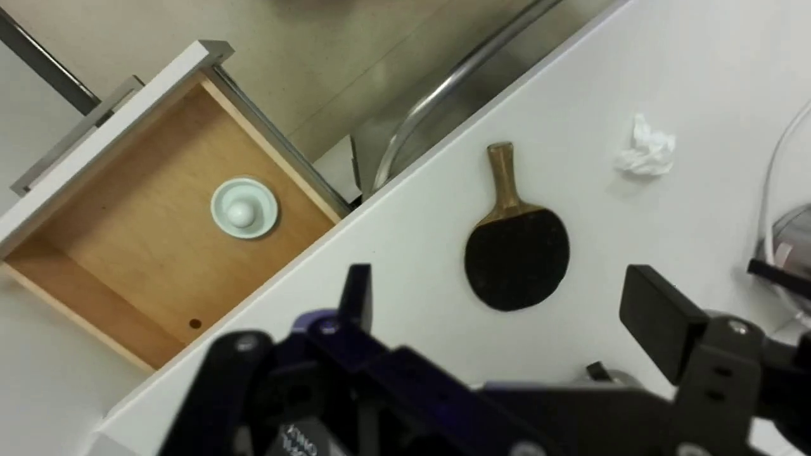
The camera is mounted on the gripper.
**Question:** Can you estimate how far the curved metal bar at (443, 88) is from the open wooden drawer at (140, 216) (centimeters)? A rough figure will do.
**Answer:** 50

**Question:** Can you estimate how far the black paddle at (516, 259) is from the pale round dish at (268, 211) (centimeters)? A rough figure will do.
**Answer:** 39

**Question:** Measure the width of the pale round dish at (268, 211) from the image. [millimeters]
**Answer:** 103

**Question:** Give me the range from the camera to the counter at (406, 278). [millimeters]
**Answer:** 665

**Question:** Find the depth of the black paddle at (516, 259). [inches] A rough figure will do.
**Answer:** 26

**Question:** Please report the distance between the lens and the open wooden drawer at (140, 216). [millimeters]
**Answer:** 718

